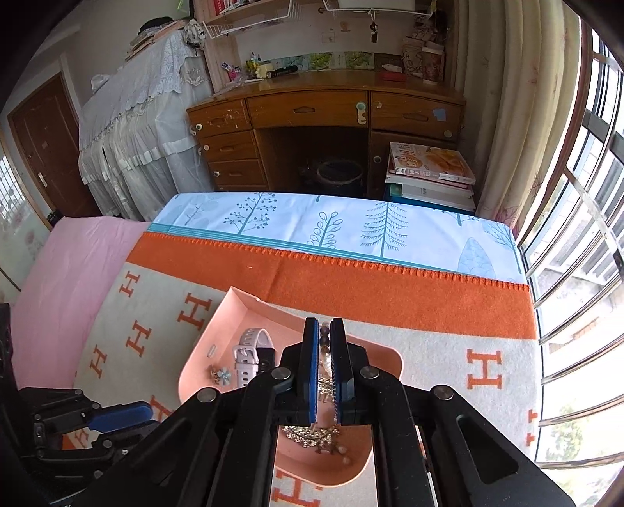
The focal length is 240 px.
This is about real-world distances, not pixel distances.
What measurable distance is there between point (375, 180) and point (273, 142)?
0.511 m

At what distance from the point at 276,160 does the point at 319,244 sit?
0.964 metres

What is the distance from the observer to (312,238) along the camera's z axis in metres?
0.296

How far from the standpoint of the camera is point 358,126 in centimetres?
76.3

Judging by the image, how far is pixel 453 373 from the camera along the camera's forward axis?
17.9 cm

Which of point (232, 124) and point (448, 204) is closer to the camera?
point (448, 204)

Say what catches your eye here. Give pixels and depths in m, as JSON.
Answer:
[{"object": "wooden desk", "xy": [324, 117], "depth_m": 0.767}]

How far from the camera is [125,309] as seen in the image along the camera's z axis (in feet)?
0.855

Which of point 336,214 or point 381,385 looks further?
point 336,214

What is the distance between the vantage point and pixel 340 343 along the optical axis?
94mm

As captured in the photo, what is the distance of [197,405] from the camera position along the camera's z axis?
0.189ft

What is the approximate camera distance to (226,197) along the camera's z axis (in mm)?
379

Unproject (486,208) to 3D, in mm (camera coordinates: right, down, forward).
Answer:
(417, -152, 484)

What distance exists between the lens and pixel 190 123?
888 mm

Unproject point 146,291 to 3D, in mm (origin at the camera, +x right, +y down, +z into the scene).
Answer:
(-246, 32, 275)

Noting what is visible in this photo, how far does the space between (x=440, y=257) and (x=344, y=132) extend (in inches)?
33.13

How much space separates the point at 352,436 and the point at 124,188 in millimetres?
1888

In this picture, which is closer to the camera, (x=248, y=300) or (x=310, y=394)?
(x=310, y=394)
